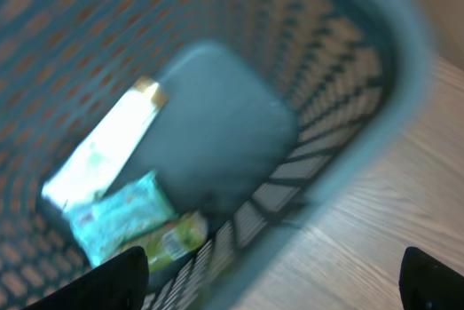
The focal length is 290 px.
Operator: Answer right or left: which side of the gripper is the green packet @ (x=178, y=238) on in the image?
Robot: Left.
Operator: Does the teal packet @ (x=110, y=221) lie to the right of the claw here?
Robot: Nope.
